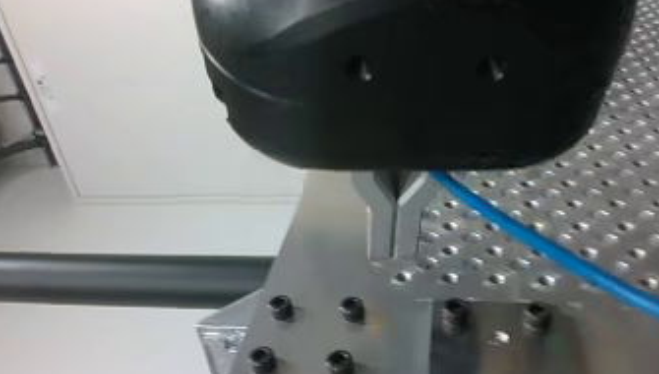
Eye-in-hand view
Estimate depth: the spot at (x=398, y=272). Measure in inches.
about 10.4 in

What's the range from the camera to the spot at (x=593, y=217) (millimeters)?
about 284 mm

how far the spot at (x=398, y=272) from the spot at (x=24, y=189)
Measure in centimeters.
about 186.1 cm

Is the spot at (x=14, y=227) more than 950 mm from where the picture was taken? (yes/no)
yes

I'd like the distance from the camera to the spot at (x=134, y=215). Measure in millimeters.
about 1660 mm

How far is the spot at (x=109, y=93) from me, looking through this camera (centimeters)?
about 154.4 cm

